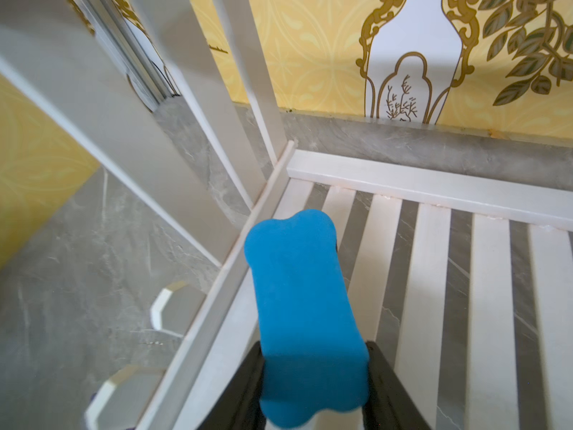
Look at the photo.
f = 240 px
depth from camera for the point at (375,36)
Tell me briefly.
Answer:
About 0.334 meters.
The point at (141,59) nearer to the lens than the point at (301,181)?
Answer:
No.
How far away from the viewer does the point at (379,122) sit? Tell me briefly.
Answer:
0.401 meters or so.
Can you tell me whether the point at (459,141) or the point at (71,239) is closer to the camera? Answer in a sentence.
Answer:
The closer one is the point at (459,141).
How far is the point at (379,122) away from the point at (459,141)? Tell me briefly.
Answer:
approx 0.126 meters
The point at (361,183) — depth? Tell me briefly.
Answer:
0.165 meters or so.
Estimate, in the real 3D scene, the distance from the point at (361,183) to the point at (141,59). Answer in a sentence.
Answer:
It's about 0.584 meters.
